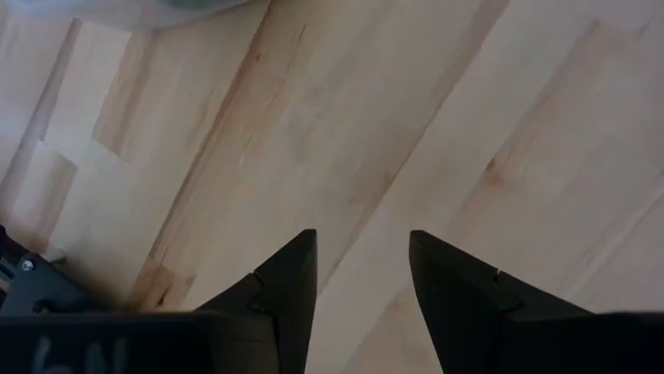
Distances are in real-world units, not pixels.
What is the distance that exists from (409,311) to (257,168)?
156 mm

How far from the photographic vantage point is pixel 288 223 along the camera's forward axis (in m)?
0.256

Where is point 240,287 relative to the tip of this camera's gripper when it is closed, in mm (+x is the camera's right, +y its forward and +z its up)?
(-29, -41, -1)

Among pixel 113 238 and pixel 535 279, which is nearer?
pixel 535 279

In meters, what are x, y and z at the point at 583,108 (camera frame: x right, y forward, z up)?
(0.155, 0.207, 0.051)

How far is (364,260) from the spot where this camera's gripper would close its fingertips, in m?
0.143

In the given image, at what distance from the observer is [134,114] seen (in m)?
0.270

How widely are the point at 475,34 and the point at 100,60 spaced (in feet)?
0.942

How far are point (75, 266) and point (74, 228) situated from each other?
36 mm

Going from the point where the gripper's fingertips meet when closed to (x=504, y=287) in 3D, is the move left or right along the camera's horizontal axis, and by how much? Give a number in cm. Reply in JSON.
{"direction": "right", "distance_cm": 2.4}

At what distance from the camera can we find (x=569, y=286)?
0.229 meters

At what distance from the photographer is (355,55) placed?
0.753 ft

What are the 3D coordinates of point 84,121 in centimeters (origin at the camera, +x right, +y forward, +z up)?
(-21.2, 28.1, 5.8)

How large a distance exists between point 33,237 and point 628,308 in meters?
0.485

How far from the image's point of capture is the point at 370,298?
251mm

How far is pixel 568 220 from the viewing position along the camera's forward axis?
0.220m

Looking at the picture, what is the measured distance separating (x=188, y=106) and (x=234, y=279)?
5.60 inches

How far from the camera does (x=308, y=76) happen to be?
0.238 m

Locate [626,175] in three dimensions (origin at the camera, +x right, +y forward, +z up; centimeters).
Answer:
(18.5, 21.1, 0.9)

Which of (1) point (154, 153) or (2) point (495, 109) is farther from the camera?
(1) point (154, 153)

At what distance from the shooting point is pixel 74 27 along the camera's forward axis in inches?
10.71

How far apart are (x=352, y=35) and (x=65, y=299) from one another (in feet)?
1.038

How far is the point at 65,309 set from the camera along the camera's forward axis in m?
0.283

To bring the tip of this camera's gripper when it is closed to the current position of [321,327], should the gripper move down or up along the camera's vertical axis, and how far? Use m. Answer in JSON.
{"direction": "down", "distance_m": 0.089}

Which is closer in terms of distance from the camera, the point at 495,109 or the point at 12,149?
the point at 495,109
